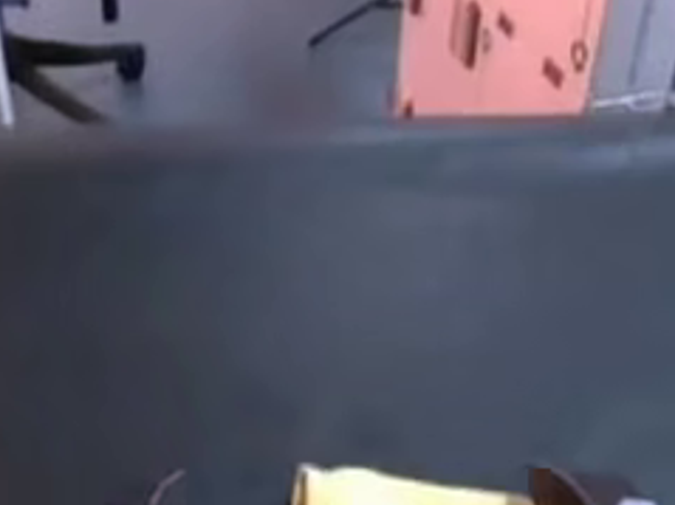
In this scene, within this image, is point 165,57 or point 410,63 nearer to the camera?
point 410,63

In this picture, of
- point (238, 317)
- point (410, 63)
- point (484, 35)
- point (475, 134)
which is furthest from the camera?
point (410, 63)

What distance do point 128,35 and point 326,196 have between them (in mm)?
2067

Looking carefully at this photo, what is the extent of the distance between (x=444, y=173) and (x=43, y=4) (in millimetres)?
2237

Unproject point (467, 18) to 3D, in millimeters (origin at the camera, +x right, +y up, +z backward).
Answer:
(199, 359, -1436)

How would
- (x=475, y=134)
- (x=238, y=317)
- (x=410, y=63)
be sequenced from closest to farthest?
(x=238, y=317), (x=475, y=134), (x=410, y=63)

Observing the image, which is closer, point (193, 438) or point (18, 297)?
point (193, 438)

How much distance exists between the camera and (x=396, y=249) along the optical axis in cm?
31.7

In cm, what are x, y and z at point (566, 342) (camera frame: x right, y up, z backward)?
(7.0, -2.8, -28.6)

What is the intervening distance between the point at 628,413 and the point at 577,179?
0.390 ft

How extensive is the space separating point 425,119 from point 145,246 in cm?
13.7

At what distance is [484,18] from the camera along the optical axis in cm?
137.5

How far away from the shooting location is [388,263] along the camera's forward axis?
312mm

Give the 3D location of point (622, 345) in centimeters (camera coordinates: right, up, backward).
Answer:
(8.8, -2.9, -28.6)

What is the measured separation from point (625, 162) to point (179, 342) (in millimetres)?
195

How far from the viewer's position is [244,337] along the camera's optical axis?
0.922 feet

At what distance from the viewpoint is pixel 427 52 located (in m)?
1.63

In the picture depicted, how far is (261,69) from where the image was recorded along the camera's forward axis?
7.131ft

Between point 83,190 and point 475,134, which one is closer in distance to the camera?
point 83,190

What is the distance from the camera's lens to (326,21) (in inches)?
93.82

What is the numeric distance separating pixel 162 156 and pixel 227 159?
2.5 cm

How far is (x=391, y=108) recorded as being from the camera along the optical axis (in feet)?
6.70

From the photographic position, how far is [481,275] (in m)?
0.31
